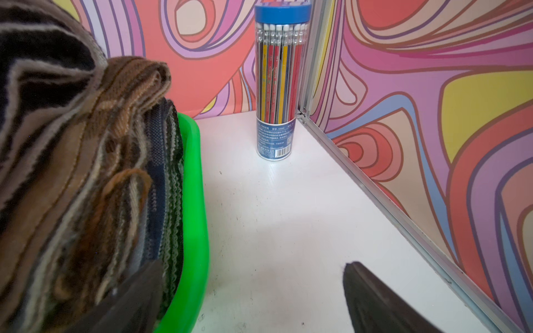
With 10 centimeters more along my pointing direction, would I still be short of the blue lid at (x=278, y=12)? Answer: Yes.
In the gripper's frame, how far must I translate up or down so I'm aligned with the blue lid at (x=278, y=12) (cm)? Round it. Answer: Up by 14 centimeters.
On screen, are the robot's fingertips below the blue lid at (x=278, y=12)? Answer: Yes.
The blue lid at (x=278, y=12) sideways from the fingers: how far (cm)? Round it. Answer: Right by 2 centimeters.
